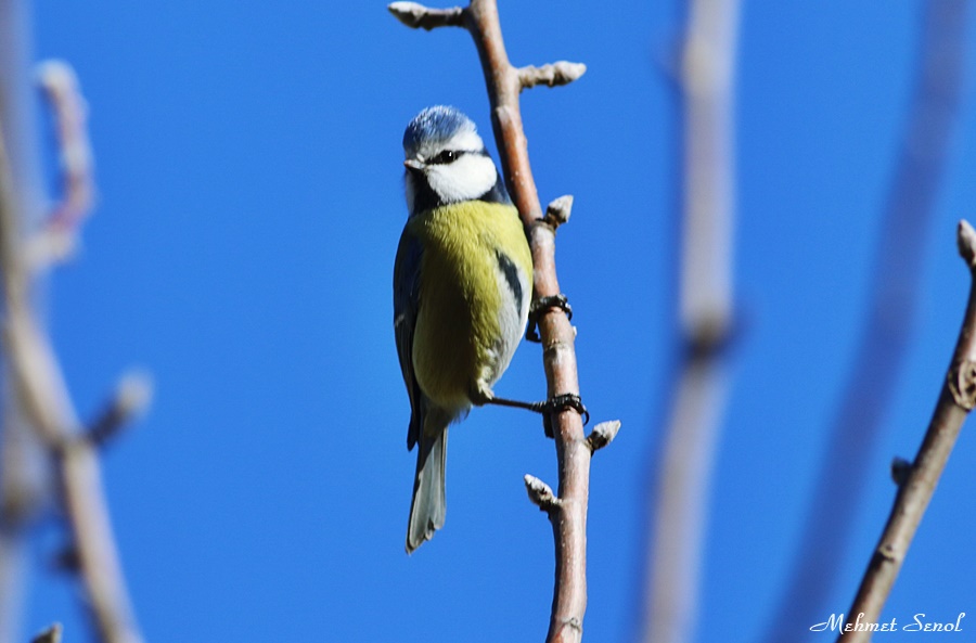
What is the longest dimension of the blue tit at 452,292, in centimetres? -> ~11.3 cm
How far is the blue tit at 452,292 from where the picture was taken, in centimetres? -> ~43.7 cm
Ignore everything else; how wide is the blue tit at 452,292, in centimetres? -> ~3.6 cm
